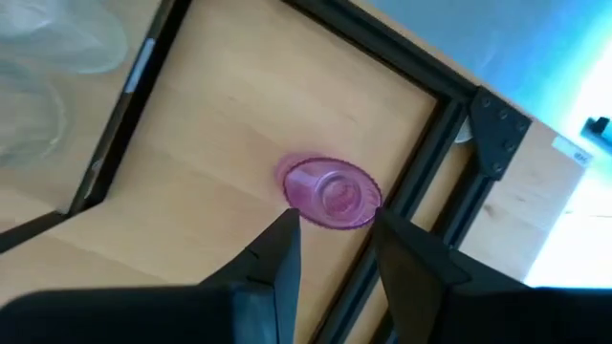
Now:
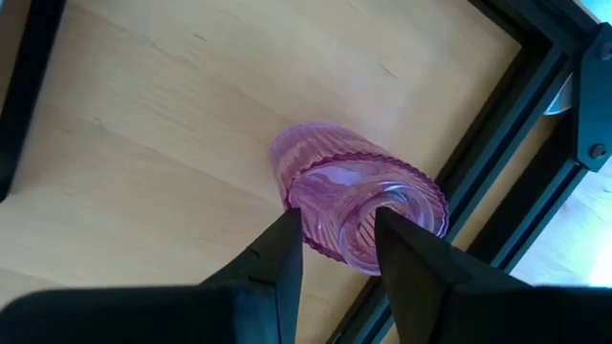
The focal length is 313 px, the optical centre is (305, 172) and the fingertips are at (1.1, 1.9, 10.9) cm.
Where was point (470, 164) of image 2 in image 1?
[411, 176]
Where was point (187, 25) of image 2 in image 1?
[225, 92]
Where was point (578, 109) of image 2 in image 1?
[476, 138]
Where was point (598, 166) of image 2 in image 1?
[499, 177]
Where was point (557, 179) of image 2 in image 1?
[474, 188]
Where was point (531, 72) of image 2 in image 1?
[441, 115]
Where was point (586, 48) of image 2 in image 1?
[472, 100]
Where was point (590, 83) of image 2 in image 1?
[479, 121]
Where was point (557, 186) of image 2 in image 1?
[476, 193]
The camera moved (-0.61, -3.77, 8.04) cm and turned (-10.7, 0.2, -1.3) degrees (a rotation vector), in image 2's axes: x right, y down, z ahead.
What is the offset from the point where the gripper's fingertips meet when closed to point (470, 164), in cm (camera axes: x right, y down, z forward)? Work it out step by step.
In image 1: (411, 176)
Lens distortion: small
Corrected for the turn = (411, 176) rotated by (10.7, -0.2, 1.3) degrees = (412, 119)
Parallax in x = 412 − 470 = -58 px
Pixels from centre = 412 − 305 = 107 px
Depth = (focal length × move right − pixels from centre × move ahead) / parallax = (313 × (-0.61) − 107 × 8.04) / (-58) = (-190.93 − 860.28) / (-58) = -1051.21 / (-58) = 18.1 cm
Right of the camera ≈ 9.7 cm
Down from the camera ≈ -0.5 cm
Offset = (right, down, depth) − fingertips = (9.7, -0.5, 18.1) − (1.1, 1.9, 10.9) = (8.6, -2.4, 7.2) cm
Is that point where the fingertips would close? no
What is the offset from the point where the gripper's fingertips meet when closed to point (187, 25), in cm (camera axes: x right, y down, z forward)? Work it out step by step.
In image 1: (225, 92)
Lens distortion: small
Corrected for the turn = (225, 92) rotated by (10.7, -0.2, 1.3) degrees = (221, 24)
Parallax in x = 221 − 187 = 34 px
Pixels from centre = 221 − 305 = -84 px
Depth = (focal length × move right − pixels from centre × move ahead) / parallax = (313 × (-0.61) − (-84) × 8.04) / 34 = (-190.93 − (-675.36)) / 34 = 484.43 / 34 = 14.2 cm
Right of the camera = (x − centre x) × depth / focal length = (187 − 305) × 14.2 / 313 = -5.4 cm
Down from the camera = (y − centre y) × depth / focal length = (25 − 172) × 14.2 / 313 = -6.7 cm
Offset = (right, down, depth) − fingertips = (-5.4, -6.7, 14.2) − (1.1, 1.9, 10.9) = (-6.5, -8.6, 3.3) cm
Is that point where the fingertips would close? no
